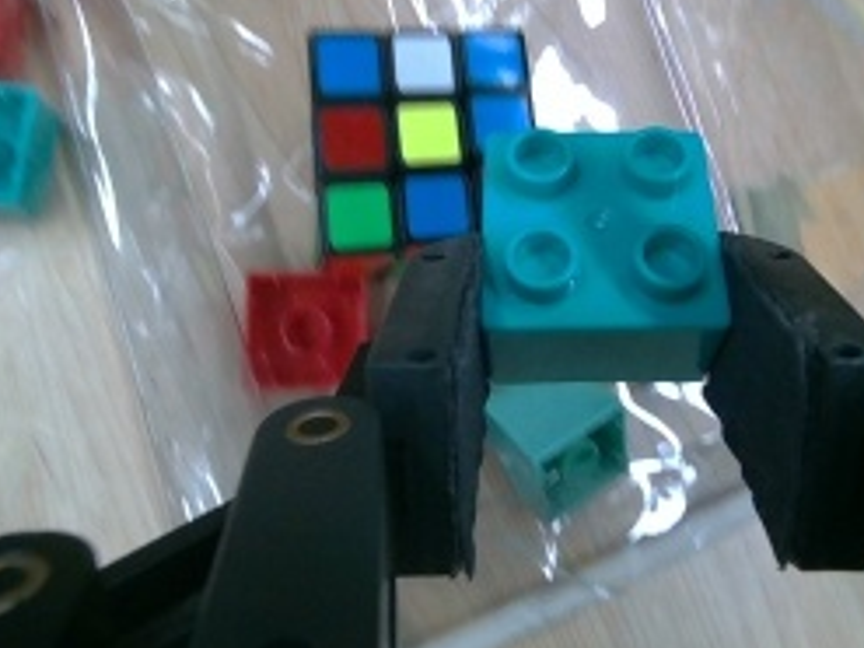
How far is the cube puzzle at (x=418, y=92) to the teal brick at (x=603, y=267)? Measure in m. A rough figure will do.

0.11 m.

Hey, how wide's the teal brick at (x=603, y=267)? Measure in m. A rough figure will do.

0.03 m.

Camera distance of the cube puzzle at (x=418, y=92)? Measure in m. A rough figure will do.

0.19 m.

